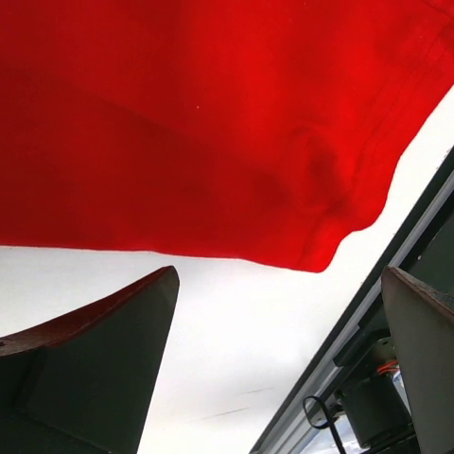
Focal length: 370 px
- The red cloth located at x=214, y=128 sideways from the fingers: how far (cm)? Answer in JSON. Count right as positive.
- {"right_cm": -2.5}
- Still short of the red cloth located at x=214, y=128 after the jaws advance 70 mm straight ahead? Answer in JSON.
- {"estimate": false}
